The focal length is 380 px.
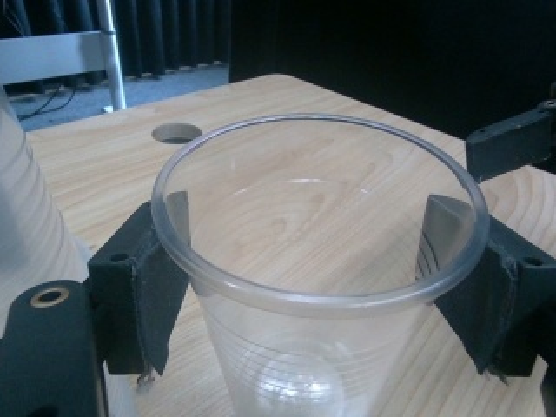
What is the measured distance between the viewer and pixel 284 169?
13.5cm

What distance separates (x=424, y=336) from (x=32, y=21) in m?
2.06

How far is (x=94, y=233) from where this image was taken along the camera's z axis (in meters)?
0.25

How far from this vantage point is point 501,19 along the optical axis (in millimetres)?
928

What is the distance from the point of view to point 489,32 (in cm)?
95.3

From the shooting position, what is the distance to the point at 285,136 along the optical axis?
0.412 ft

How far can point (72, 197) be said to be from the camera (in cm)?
28.2

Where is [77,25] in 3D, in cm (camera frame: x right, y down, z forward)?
(-94.6, -86.4, 174.7)

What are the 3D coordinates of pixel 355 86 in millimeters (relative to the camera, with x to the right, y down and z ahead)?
(252, -401, 1240)

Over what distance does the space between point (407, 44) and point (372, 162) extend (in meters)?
1.12

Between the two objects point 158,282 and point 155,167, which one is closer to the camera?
point 158,282

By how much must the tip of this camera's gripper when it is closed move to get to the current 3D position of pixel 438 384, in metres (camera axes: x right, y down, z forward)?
(0.073, 0.080, 0.075)

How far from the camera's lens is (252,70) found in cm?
141.0

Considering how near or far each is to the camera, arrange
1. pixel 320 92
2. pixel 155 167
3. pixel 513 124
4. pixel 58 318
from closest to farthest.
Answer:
1. pixel 58 318
2. pixel 513 124
3. pixel 155 167
4. pixel 320 92

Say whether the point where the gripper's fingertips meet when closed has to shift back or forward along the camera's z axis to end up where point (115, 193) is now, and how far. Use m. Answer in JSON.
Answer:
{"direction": "forward", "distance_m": 0.178}

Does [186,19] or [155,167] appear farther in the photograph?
[186,19]

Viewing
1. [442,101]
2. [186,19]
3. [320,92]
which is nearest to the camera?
[320,92]

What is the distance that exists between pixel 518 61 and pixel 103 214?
3.428 ft

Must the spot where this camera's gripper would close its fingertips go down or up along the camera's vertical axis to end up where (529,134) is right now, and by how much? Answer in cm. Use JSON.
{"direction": "up", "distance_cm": 4.2}

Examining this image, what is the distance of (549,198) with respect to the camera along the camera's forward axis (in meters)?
0.35

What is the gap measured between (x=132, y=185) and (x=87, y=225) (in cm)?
5.7

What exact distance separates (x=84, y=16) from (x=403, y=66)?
4.930 ft

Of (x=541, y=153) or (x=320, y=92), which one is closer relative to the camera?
(x=541, y=153)

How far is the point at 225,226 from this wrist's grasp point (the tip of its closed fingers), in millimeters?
32

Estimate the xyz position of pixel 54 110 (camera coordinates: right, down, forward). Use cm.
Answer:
(-106.1, -46.6, 176.0)

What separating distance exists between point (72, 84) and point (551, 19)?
1.97m

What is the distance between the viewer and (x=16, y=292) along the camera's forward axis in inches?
2.78
